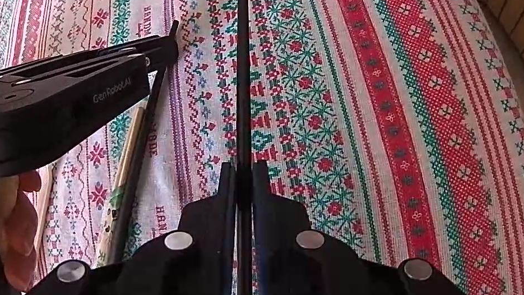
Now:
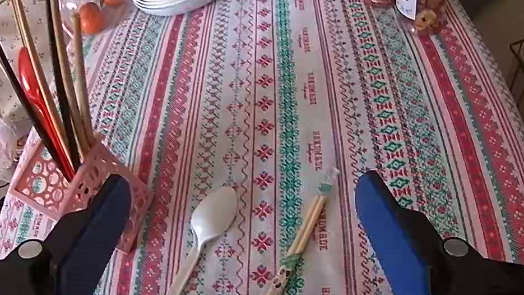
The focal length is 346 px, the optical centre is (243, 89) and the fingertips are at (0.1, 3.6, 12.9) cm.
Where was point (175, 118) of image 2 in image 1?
[32, 36]
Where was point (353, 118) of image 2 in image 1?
out of view
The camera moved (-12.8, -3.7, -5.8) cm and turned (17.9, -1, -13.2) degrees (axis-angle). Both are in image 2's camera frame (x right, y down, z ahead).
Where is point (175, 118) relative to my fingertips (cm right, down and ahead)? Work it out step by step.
Same point in image 1: (32, 36)
Lens distortion: too large to triangulate
Depth ≈ 37.1 cm
Right of the camera = (x − centre x) × depth / focal length = (175 − 243) × 37.1 / 346 = -7.3 cm
Down from the camera = (y − centre y) × depth / focal length = (118 − 89) × 37.1 / 346 = 3.1 cm
From the fingertips = (right, down, depth) − fingertips = (-7.3, 3.1, 37.1) − (0.1, 3.6, 12.9) = (-7.4, -0.5, 24.2) cm
If I closed now, would that point be between the fingertips? no
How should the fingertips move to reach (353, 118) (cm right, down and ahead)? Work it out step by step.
Same point in image 1: out of view, so can't triangulate
Depth ≈ 31.0 cm
Right of the camera ≈ 10.2 cm
Down from the camera ≈ 2.7 cm
From the fingertips = (right, down, depth) − fingertips = (10.2, 2.7, 31.0) − (0.1, 3.6, 12.9) = (10.1, -0.9, 18.1) cm
If I closed now, would that point be between the fingertips? no
